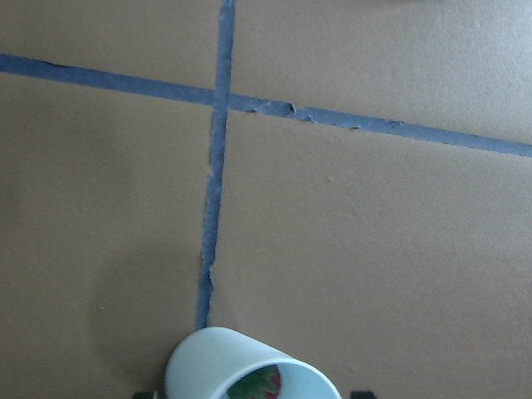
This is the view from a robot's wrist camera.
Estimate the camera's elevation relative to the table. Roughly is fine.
approximately 27 cm

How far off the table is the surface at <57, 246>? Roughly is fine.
approximately 0 cm

